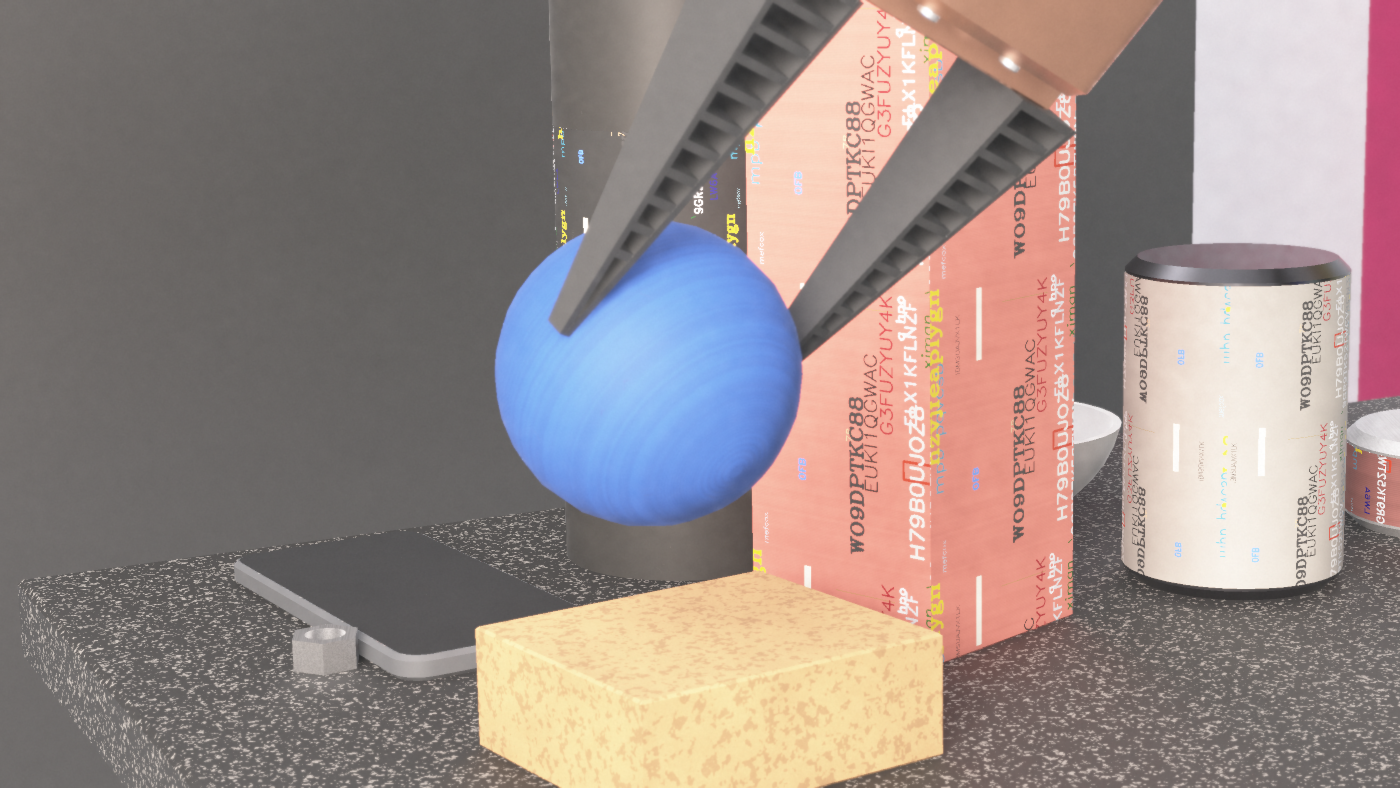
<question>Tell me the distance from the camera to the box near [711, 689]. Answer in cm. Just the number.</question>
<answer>60.9</answer>
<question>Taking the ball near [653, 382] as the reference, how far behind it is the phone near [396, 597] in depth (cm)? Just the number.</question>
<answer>30.1</answer>
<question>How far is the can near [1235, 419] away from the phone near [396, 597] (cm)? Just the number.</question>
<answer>27.9</answer>
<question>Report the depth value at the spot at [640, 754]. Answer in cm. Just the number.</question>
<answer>60.1</answer>
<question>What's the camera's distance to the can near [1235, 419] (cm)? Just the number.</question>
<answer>78.5</answer>
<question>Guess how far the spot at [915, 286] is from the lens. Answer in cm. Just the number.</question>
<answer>71.5</answer>
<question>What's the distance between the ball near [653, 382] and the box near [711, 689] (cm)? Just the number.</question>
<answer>13.8</answer>
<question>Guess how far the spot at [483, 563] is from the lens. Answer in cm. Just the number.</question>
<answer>83.6</answer>
